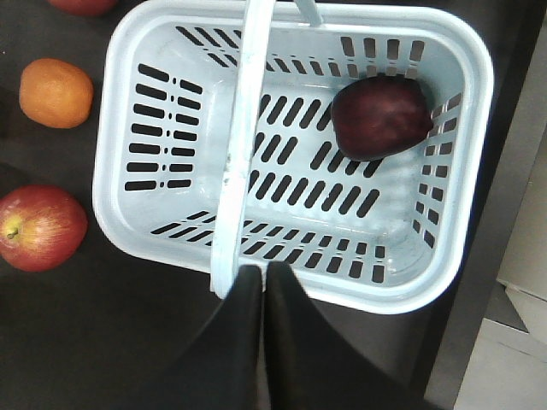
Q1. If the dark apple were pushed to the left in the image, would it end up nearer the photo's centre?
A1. yes

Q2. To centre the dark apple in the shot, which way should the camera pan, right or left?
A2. right

